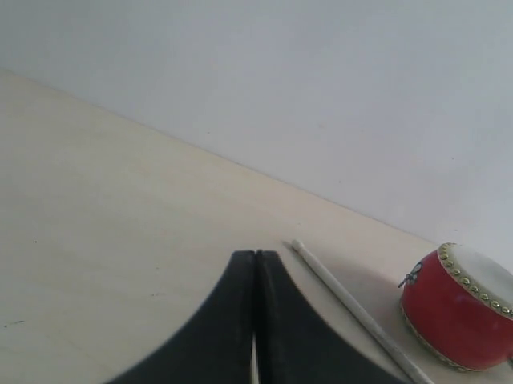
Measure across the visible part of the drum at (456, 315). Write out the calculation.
Physical size ≈ 14.2 cm
Endpoints: (456, 244), (456, 367)
Apparent size = 367 - 244 = 123 px
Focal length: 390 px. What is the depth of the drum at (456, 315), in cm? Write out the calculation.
Distance = focal length × physical size / apparent size = 390 × 14.2 / 123 = 45.0 cm
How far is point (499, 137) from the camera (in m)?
0.67
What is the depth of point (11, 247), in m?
0.35
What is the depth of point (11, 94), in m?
0.59
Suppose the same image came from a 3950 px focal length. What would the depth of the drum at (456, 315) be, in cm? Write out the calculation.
Distance = focal length × physical size / apparent size = 3950 × 14.2 / 123 = 456.0 cm
